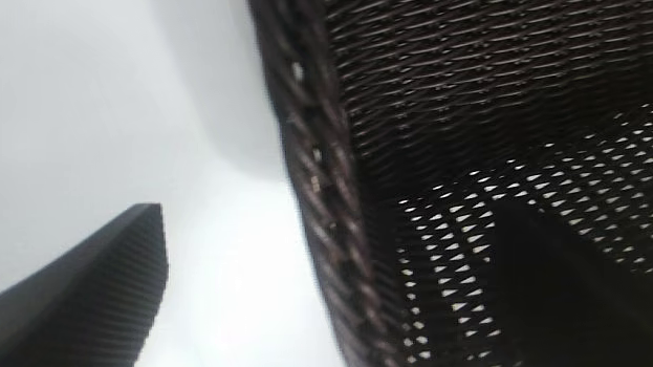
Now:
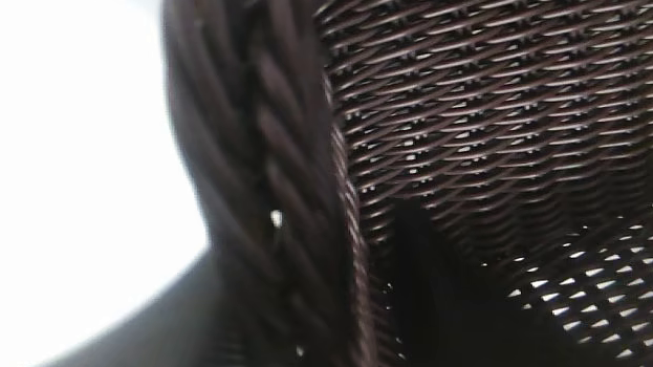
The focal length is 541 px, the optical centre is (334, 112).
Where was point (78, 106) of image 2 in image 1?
[125, 57]
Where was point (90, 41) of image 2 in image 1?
[134, 5]
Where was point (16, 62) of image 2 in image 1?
[78, 22]
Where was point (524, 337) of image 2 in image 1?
on the gripper
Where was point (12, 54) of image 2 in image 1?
[75, 16]
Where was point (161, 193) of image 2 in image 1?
[191, 128]
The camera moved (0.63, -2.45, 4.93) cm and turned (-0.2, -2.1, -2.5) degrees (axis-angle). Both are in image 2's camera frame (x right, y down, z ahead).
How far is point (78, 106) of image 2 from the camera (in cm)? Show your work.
Same point in image 1: (125, 57)
Lens distortion: small
With the camera's turn undone = (125, 57) rotated by (0.2, 2.1, 2.5) degrees = (150, 47)
Parallax in x = 150 - 78 = 72 px
Pixels from centre = 150 - 334 = -184 px
Depth = (focal length × move right - pixels from centre × move ahead) / parallax = (541 × 0.63 - (-184) × 4.93) / 72 = (340.83 - (-907.12)) / 72 = 1247.95 / 72 = 17.3 cm
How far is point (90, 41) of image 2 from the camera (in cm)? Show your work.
Same point in image 1: (134, 5)
Lens distortion: small
With the camera's turn undone = (134, 5) rotated by (0.2, 2.1, 2.5) degrees = (161, -4)
Parallax in x = 161 - 90 = 71 px
Pixels from centre = 161 - 334 = -173 px
Depth = (focal length × move right - pixels from centre × move ahead) / parallax = (541 × 0.63 - (-173) × 4.93) / 71 = (340.83 - (-852.89)) / 71 = 1193.72 / 71 = 16.8 cm
